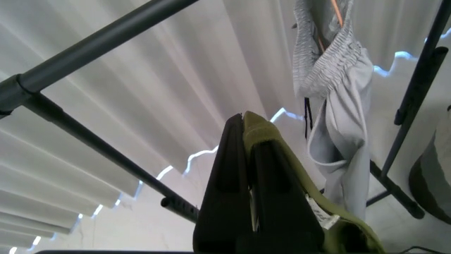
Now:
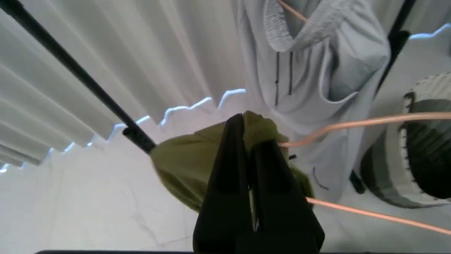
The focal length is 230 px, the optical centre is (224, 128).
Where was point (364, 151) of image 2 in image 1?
[410, 166]
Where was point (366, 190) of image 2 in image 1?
[426, 213]
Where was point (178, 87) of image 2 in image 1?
[198, 133]
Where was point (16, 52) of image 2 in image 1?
[43, 130]
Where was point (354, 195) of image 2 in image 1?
[412, 221]
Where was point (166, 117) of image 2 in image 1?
[190, 164]
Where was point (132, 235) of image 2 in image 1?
out of view
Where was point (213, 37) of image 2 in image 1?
[226, 80]
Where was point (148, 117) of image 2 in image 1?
[171, 167]
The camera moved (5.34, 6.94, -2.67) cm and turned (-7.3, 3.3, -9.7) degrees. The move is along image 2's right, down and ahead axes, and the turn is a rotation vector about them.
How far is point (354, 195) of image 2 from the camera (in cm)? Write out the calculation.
Same point in image 1: (412, 221)
Lens distortion: small
Without the rotation = (412, 221) rotated by (7.3, -3.3, 9.7) degrees = (369, 212)
Shift in y = 212 - 195 = 17 px
Pixels from centre = 212 - 128 = 84 px
Depth = (focal length * move down - pixels from centre * move ahead) / shift = (230 * 6.94 - 84 * (-2.67)) / 17 = (1596.2 - (-224.28)) / 17 = 1820.48 / 17 = 107.1 cm
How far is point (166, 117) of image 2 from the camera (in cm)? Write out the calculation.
Same point in image 1: (190, 164)
Lens distortion: small
Without the rotation = (190, 164) rotated by (7.3, -3.3, 9.7) degrees = (174, 127)
Shift in y = 127 - 117 = 10 px
Pixels from centre = 127 - 128 = -1 px
Depth = (focal length * move down - pixels from centre * move ahead) / shift = (230 * 6.94 - (-1) * (-2.67)) / 10 = (1596.2 - 2.67) / 10 = 1593.53 / 10 = 159.4 cm
